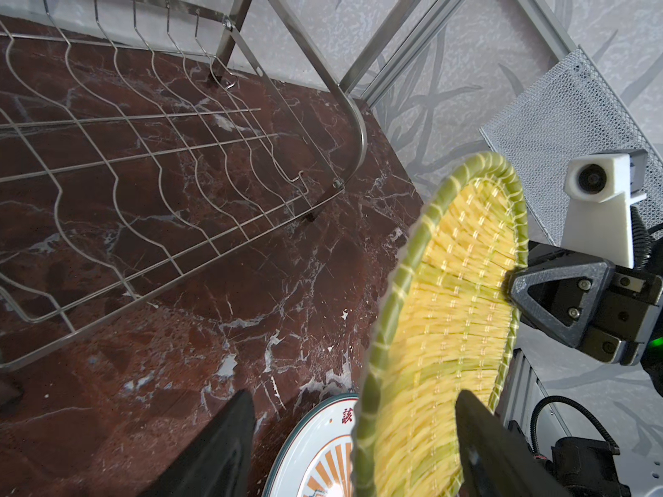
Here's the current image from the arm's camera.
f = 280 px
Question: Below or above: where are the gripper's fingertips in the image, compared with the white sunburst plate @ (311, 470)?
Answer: The gripper's fingertips appear above the white sunburst plate @ (311, 470) in the image.

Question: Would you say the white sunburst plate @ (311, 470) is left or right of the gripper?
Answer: Left, judging by the image.

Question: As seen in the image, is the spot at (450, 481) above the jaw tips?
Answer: No.

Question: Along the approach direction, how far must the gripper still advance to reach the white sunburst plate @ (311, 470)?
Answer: Estimated 8.8 centimetres.

